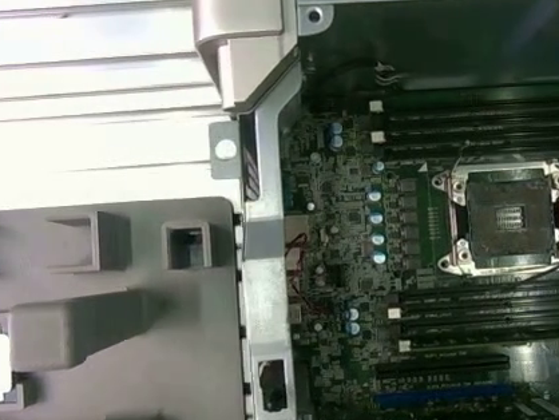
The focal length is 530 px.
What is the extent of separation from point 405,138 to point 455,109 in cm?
4.0

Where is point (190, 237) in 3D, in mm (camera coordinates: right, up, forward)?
(-58, -18, 354)

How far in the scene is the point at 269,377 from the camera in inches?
7.96

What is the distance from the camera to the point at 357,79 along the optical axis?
13.18 inches

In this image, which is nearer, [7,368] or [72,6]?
[7,368]

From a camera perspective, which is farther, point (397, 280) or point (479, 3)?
point (397, 280)

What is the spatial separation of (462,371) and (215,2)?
0.888ft

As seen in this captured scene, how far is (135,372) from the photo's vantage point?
36.6cm

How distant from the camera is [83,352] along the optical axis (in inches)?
9.63

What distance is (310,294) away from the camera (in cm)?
34.9

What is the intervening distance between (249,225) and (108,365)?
0.679ft

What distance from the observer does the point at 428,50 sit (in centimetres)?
28.9

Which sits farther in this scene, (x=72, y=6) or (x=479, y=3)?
(x=72, y=6)

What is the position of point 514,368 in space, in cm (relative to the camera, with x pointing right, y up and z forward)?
(15.9, -10.7, 34.0)

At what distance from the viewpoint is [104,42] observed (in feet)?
1.301

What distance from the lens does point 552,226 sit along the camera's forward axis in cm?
34.5

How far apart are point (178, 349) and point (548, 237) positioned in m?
0.265

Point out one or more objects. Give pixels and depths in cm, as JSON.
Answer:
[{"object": "socket", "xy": [510, 217], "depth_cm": 34.7}]
